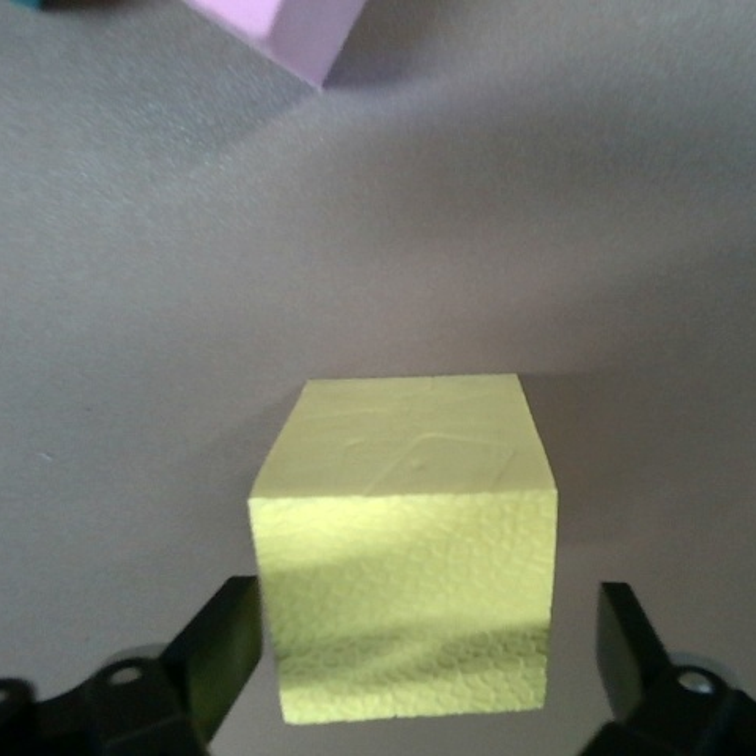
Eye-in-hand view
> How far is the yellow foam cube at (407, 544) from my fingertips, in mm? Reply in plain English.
Straight-line range from the fingertips to the yellow foam cube at (407, 544): 54 mm.
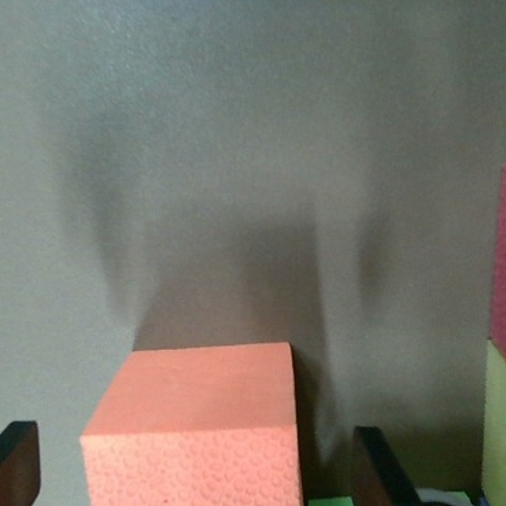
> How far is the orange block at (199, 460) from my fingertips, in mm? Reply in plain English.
Straight-line range from the fingertips to the orange block at (199, 460): 27 mm.
